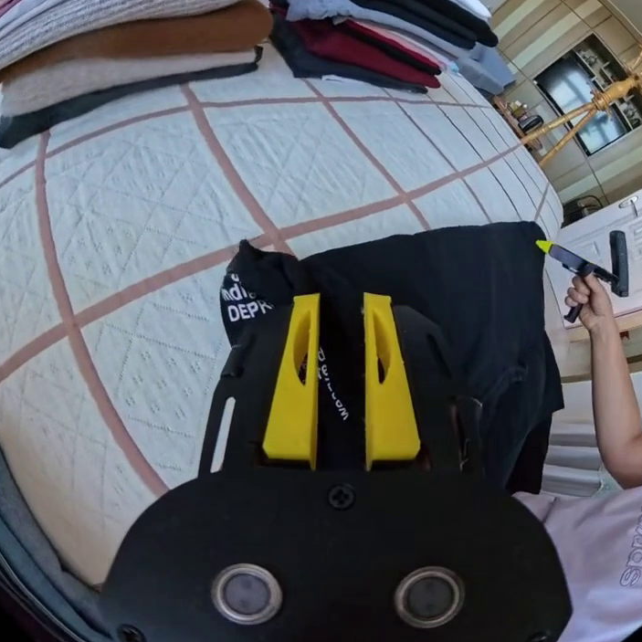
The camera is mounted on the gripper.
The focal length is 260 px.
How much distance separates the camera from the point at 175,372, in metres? approximately 0.161 m
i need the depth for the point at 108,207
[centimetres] approximately 15.9 cm
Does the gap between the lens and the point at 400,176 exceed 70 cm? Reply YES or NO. NO
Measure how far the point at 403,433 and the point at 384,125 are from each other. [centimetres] approximately 41.5 cm
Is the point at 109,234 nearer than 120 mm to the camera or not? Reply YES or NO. NO
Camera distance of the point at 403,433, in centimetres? approximately 6.7 cm
